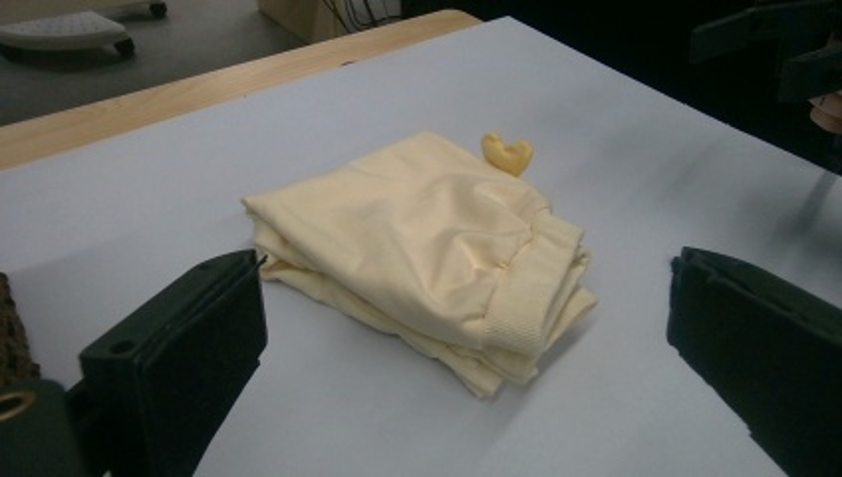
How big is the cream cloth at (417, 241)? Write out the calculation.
True size ≈ 18.9 cm
Opposite edges: (307, 181), (568, 325)
Size in pixels = sqrt((568 - 307)^2 + (325 - 181)^2) = 298 px
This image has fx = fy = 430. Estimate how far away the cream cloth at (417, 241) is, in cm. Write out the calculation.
Distance from the camera = focal length * true size / size in pixels = 430 * 18.9 / 298 = 27.3 cm
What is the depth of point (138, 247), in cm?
28.3
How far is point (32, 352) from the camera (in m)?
0.230
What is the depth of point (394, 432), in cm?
22.3
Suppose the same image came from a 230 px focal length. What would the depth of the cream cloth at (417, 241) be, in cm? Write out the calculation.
Distance from the camera = focal length * true size / size in pixels = 230 * 18.9 / 298 = 14.6 cm
